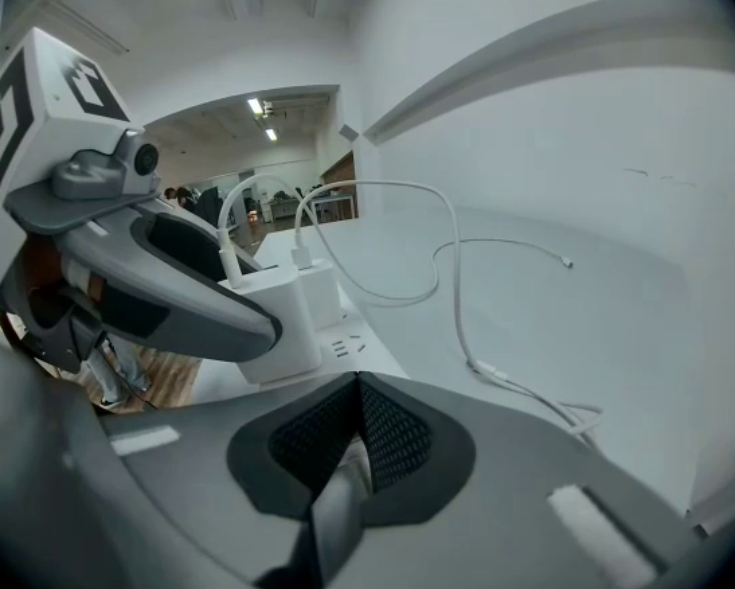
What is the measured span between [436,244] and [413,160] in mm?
1452

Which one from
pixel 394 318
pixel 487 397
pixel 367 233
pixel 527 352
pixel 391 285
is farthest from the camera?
pixel 367 233

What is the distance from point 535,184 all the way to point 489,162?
0.964ft

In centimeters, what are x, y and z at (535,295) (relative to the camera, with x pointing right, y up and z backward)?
(22.0, -0.5, -22.2)

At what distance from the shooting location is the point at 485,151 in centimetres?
80.8

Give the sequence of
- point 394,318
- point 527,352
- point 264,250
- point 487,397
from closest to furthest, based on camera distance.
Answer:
point 487,397 < point 527,352 < point 394,318 < point 264,250

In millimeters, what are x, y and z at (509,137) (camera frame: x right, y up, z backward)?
(668, 702, -653)

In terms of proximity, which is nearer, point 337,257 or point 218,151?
point 337,257

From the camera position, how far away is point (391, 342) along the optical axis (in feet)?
0.619

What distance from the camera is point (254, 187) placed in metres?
4.344

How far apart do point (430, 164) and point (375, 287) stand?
1.435m

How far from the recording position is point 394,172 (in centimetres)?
184.6

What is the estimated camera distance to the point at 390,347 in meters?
0.182

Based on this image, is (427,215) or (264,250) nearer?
(264,250)

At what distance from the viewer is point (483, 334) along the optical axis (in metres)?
0.183

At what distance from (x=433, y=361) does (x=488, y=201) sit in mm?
1094

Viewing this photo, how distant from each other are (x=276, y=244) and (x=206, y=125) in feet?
19.815

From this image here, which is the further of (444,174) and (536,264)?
(444,174)

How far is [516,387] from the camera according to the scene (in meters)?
0.124

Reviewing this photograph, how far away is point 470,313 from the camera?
21.2 centimetres

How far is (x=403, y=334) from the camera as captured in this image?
0.197 m

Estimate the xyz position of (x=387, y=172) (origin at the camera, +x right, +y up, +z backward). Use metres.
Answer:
(0.230, 1.340, -1.982)

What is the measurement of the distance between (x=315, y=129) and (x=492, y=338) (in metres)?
6.242
